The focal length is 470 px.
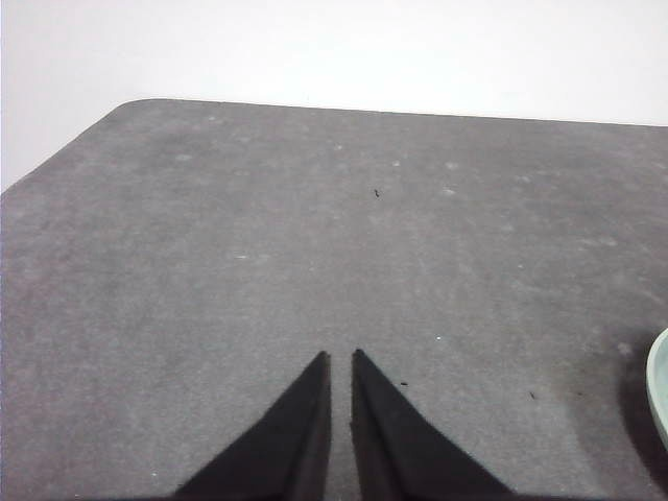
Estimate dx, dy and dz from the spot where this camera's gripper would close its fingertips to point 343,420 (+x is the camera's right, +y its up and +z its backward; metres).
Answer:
(0.000, -0.059, -0.127)

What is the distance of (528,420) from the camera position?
0.841 ft

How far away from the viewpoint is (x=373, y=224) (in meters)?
0.43

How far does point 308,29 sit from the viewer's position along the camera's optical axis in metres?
0.65

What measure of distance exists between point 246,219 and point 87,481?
0.25m

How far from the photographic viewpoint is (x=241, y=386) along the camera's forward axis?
0.872 ft

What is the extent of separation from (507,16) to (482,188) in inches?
11.82

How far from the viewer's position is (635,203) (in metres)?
0.49

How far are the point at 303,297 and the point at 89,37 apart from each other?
1.826 feet

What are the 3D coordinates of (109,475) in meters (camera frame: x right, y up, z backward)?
(-0.107, -0.103, -0.218)

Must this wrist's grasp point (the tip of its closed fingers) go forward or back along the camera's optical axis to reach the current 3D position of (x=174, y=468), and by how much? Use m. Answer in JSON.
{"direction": "forward", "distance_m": 0.100}

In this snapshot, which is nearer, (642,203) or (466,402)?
(466,402)

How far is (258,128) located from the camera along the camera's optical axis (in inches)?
24.61

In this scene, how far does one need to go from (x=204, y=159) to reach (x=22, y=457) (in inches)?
14.45

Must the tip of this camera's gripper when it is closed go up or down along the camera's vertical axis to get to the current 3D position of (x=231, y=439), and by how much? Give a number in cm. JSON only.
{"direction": "down", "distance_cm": 6.5}

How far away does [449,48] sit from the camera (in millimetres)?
669

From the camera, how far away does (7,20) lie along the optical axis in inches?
24.96

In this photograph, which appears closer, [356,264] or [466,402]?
[466,402]

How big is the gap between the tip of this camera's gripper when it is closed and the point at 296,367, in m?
0.16

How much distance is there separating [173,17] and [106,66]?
12.2 cm

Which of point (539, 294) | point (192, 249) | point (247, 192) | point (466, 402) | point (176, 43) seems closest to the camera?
point (466, 402)

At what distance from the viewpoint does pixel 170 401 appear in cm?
25.5

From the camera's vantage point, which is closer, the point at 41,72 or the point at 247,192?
the point at 247,192

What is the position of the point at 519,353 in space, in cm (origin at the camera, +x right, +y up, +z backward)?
(11.1, -6.4, -29.8)

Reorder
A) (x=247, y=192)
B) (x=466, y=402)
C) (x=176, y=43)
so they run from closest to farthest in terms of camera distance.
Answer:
1. (x=466, y=402)
2. (x=247, y=192)
3. (x=176, y=43)

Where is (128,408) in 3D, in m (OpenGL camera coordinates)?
(-0.112, -0.083, -0.250)

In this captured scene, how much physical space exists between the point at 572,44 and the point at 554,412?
59.3 cm
